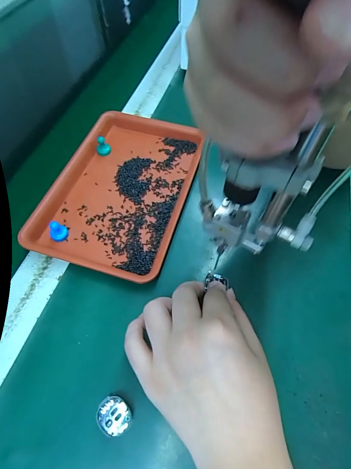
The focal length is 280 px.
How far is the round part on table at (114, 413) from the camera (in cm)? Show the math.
Opposite edges: (114, 395), (114, 437)
Actual size ≈ 3.4 cm
Apparent size = 437 - 395 = 42 px
Distance = focal length · actual size / apparent size = 280 · 3.4 / 42 = 22.7 cm
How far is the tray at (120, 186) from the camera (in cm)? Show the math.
Opposite edges: (140, 116), (89, 269)
Actual size ≈ 20.1 cm
Apparent size = √((140 - 89)² + (269 - 116)²) = 161 px
Distance = focal length · actual size / apparent size = 280 · 20.1 / 161 = 35.0 cm
